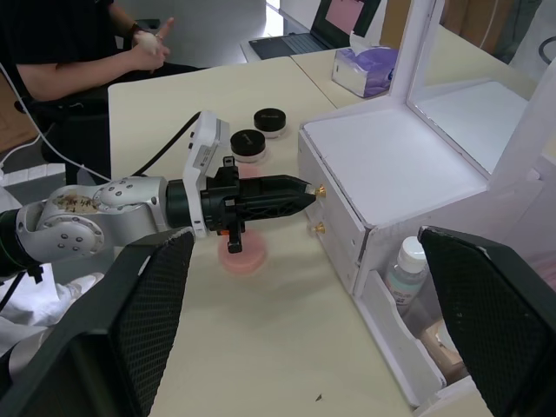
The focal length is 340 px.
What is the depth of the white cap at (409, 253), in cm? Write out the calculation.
Actual size ≈ 2.6 cm
Edge pixels: (403, 241), (418, 272)
Apparent size = sqrt((418 - 403)^2 + (272 - 241)^2) = 34 px
Distance from the camera = focal length * actual size / apparent size = 340 * 2.6 / 34 = 26.0 cm
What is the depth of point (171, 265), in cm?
8.2
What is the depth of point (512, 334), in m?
0.065
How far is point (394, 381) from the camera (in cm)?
30.2
